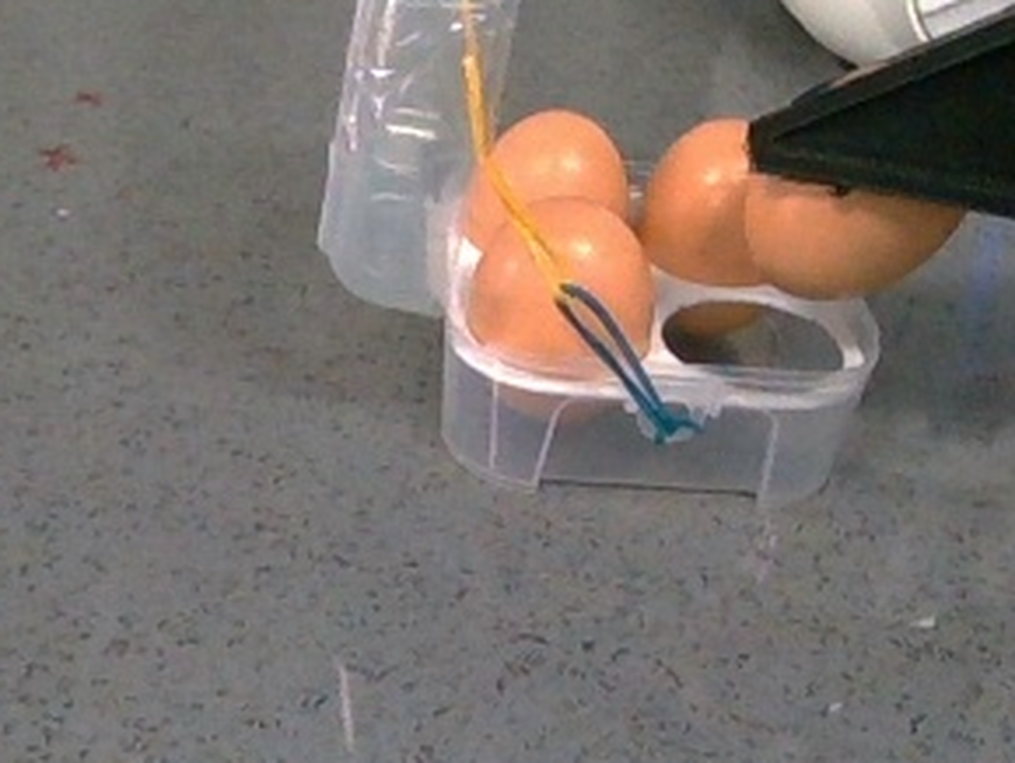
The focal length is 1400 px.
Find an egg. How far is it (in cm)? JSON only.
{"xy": [827, 243], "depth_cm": 29.8}
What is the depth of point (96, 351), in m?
0.365
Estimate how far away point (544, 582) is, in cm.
29.9
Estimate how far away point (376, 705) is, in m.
0.268
